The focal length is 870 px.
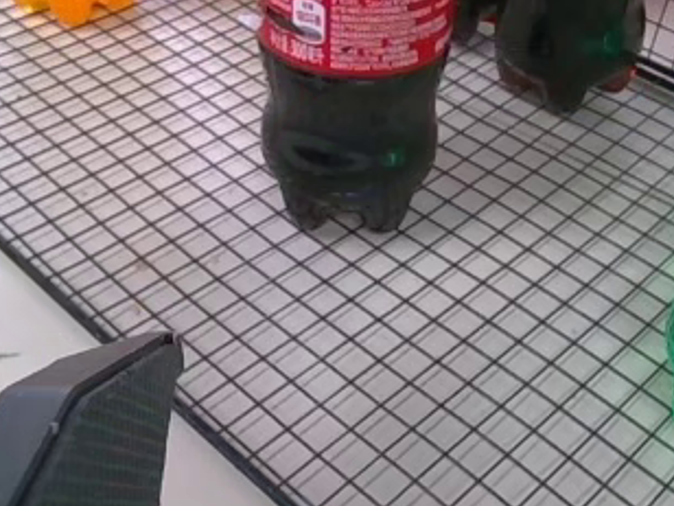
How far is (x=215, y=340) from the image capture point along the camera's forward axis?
0.928ft

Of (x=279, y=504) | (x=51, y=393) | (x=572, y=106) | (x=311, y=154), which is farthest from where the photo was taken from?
(x=572, y=106)

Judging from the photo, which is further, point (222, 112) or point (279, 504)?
point (222, 112)

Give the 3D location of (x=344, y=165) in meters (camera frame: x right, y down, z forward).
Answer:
(0.003, -0.029, 0.294)

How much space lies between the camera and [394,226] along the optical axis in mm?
322

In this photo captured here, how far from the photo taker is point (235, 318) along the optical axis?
0.290 m

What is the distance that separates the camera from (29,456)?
69mm

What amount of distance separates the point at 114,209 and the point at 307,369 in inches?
4.20

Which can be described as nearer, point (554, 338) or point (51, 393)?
point (51, 393)

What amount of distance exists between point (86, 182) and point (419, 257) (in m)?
0.132

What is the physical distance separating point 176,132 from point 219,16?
0.324ft

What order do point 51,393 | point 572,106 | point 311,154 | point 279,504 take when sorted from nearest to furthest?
point 51,393
point 279,504
point 311,154
point 572,106

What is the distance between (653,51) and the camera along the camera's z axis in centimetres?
40.8

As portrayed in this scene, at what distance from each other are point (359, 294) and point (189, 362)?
63 mm

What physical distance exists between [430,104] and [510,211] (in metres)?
0.066

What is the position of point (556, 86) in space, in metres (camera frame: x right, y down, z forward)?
(0.091, -0.069, 0.358)

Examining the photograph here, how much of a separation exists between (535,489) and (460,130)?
17.9 cm

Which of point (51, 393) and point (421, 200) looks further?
point (421, 200)

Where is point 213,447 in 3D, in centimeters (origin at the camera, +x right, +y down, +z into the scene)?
(-3.5, 5.6, 25.1)

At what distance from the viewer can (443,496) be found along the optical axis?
0.785 feet

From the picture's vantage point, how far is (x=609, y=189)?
34.3 centimetres

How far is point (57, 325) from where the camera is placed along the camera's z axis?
28.7cm

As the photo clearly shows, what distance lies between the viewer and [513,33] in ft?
1.135
